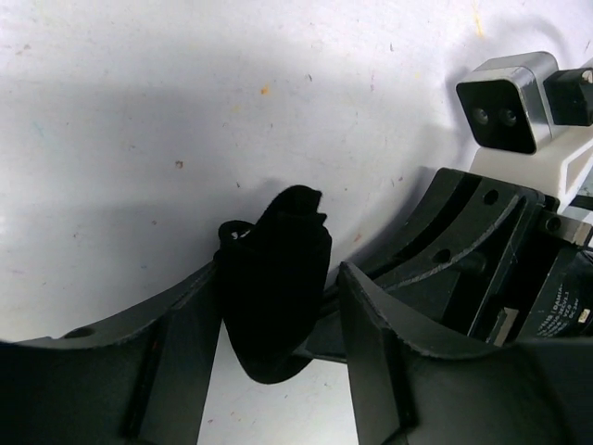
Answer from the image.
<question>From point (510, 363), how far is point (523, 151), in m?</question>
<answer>0.179</answer>
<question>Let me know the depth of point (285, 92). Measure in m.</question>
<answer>0.146</answer>
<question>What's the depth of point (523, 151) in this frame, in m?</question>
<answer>0.180</answer>
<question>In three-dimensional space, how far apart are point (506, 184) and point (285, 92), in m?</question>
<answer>0.105</answer>
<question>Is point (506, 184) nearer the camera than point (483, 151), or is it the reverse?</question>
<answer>point (506, 184)</answer>
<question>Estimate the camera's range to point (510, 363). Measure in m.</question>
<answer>0.036</answer>
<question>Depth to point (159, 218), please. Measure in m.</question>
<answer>0.133</answer>
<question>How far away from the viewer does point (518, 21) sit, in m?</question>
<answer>0.220</answer>
